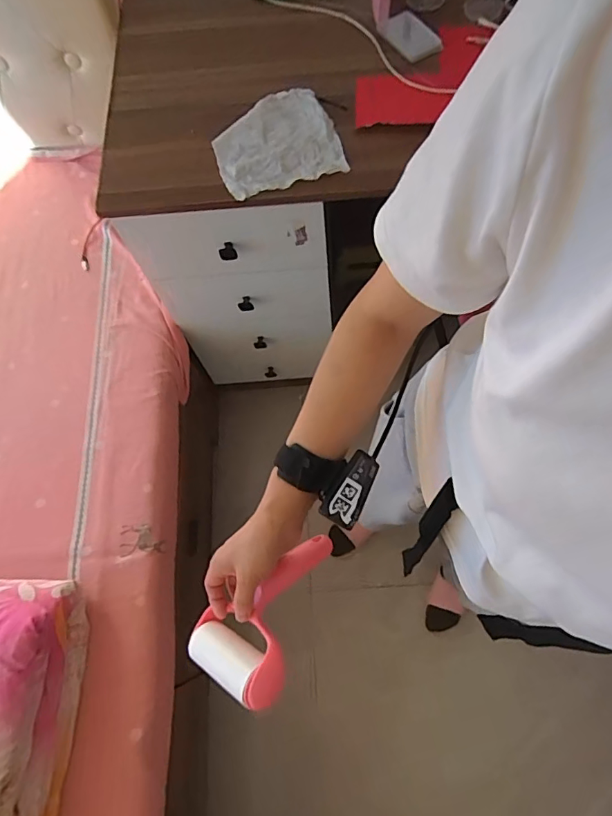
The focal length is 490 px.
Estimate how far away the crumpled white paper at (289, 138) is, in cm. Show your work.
Endpoints: (215, 158), (334, 126)
Actual size ≈ 19.8 cm
Apparent size = sqrt((334 - 215)^2 + (158 - 126)^2) = 123 px
Distance from the camera = focal length * actual size / apparent size = 490 * 19.8 / 123 = 78.9 cm
